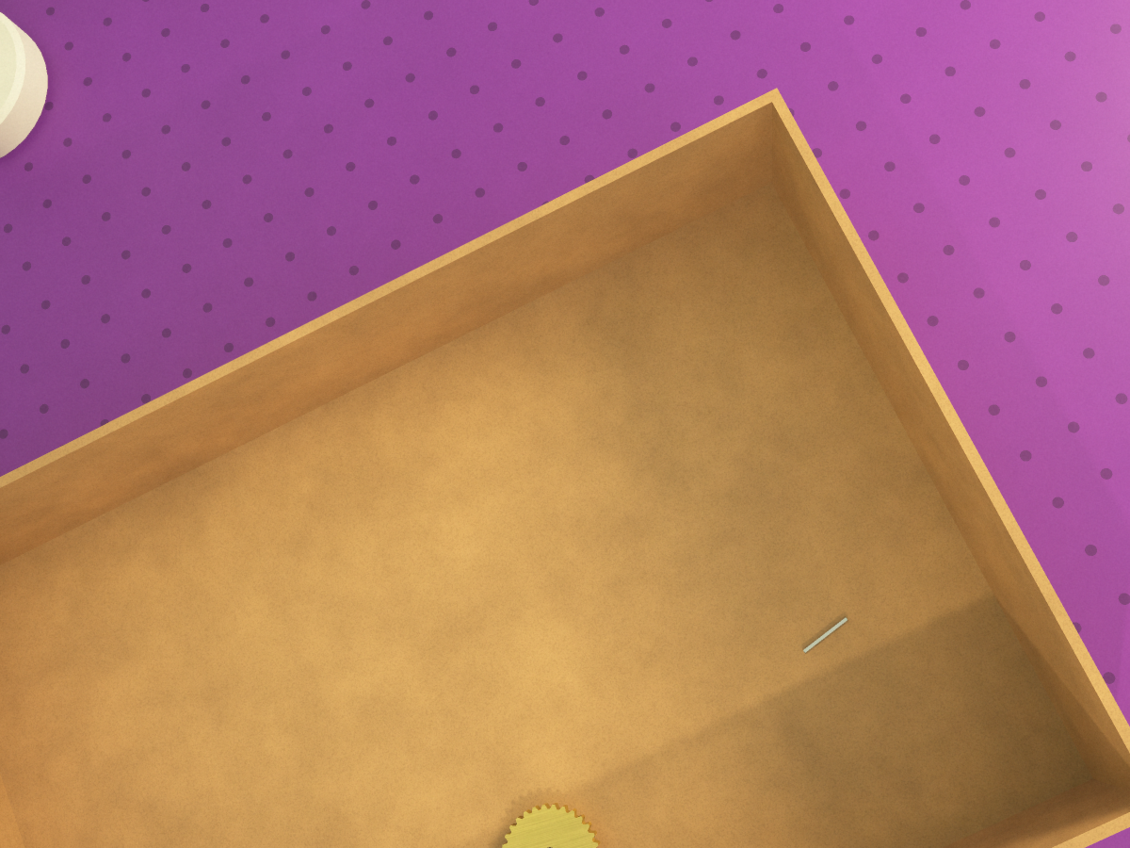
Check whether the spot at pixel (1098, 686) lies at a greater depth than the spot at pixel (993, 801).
No.
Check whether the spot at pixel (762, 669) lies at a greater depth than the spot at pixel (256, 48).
No.
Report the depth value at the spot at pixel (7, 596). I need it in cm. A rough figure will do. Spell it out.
Eighty-two centimetres.
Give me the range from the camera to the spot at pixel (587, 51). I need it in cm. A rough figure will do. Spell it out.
Eighty-three centimetres.
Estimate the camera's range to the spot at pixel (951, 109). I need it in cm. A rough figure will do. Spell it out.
Seventy-nine centimetres.
